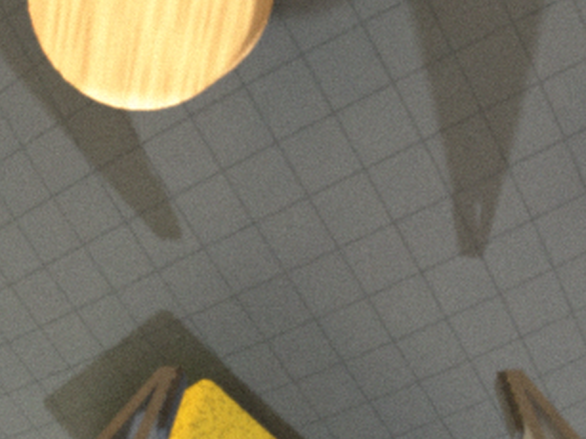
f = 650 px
Query: Given the spot at pixel x=52, y=399 and the spot at pixel x=523, y=283, return the one closer to the camera.
Result: the spot at pixel x=523, y=283
Query: Given the spot at pixel x=302, y=4 and the spot at pixel x=54, y=382, return the one closer to the camera.
Result: the spot at pixel x=302, y=4
Query: Let me know the depth of the spot at pixel x=346, y=357. In cm, please.
Result: 17.6 cm
